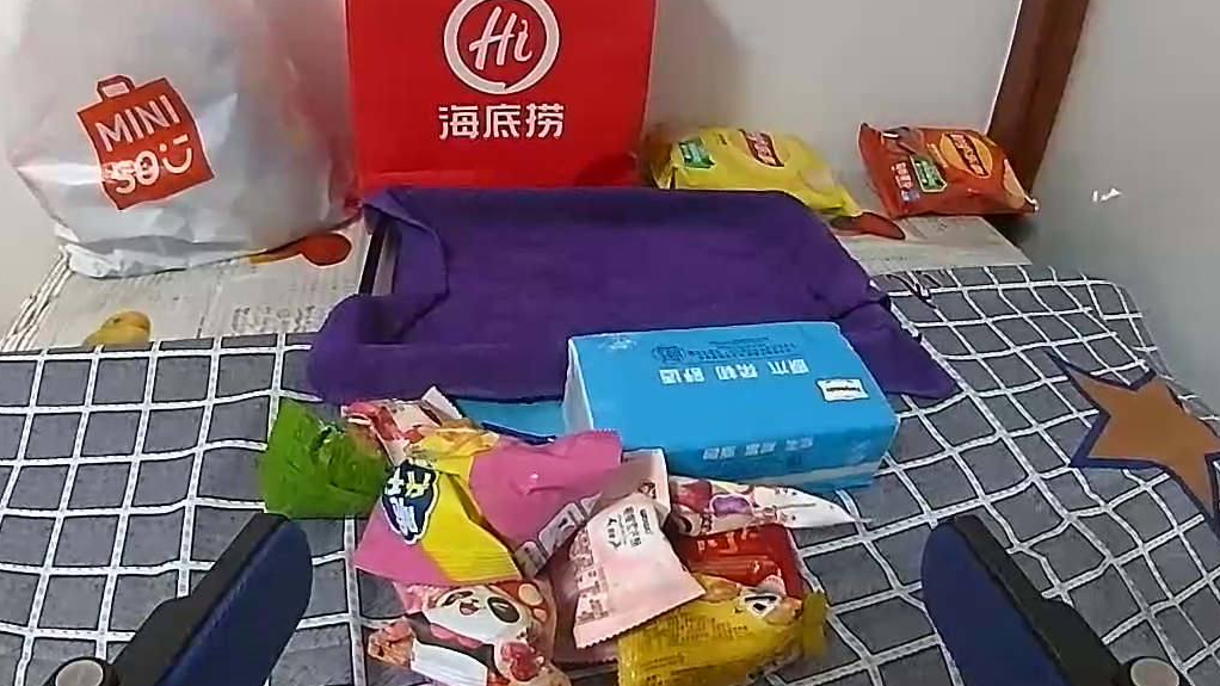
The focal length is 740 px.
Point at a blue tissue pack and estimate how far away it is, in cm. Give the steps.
Location: (728, 402)
Opposite edges: (566, 377), (896, 416)
Apparent size = sqrt((896 - 566)**2 + (416 - 377)**2) = 332 px
Real size ~ 16.6 cm
Depth = focal length * real size / apparent size = 740 * 16.6 / 332 = 37.0 cm
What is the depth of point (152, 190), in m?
0.45
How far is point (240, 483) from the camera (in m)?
0.34
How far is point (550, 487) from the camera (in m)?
0.28
